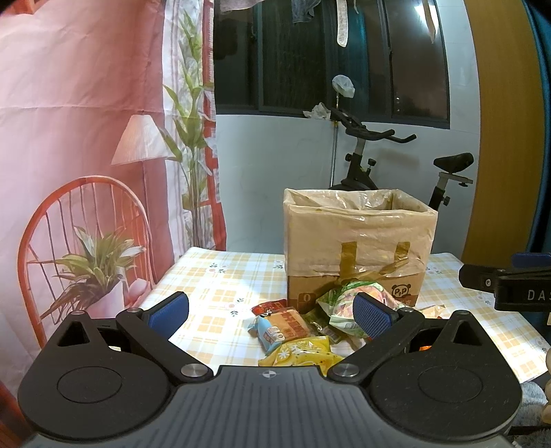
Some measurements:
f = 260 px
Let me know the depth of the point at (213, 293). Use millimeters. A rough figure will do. 574 millimetres
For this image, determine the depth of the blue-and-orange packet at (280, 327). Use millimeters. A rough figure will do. 407 millimetres
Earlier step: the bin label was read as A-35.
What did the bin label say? A-35
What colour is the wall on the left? Pink
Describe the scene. An open cardboard box stands on a pale checked surface with several colourful packets in front of it. Dark gripper parts fill the bottom of the view. Behind are an exercise bike, dark windows, a pink wall and a potted plant by a red-framed chair.
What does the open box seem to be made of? Cardboard
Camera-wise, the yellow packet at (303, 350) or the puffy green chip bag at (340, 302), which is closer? The yellow packet
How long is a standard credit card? A standard credit card is about 85.6 millimetres long.
